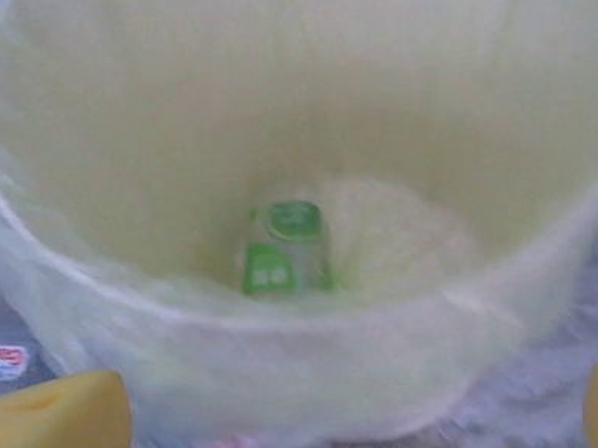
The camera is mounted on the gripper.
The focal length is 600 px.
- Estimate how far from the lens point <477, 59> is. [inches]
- 13.9 in
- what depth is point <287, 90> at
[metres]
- 0.424 m
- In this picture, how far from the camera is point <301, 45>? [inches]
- 15.5 in
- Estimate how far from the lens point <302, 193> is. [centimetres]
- 50.3 cm
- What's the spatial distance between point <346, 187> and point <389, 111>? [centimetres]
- 9.3 cm
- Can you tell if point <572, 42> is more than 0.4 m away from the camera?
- Nope
